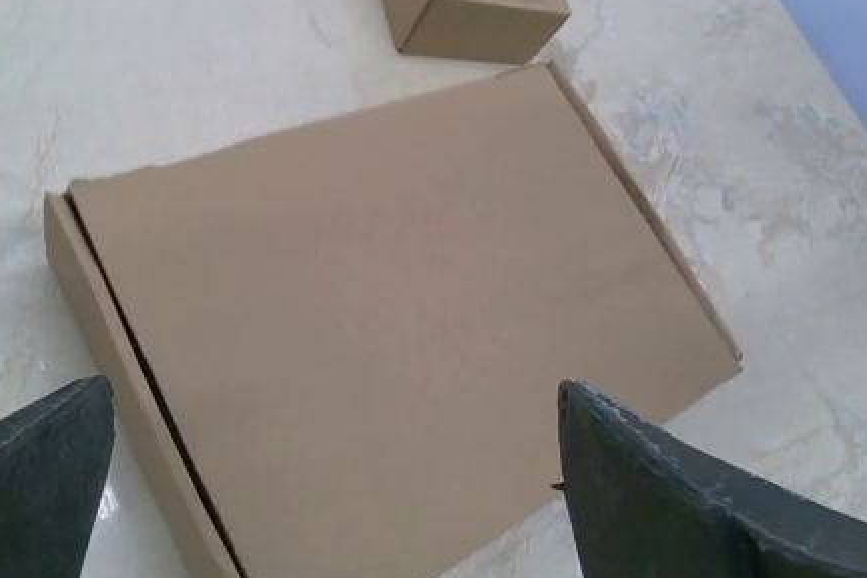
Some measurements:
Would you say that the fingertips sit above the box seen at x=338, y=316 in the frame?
no
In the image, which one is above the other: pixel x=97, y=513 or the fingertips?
the fingertips
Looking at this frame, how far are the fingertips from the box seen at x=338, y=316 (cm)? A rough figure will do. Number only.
15
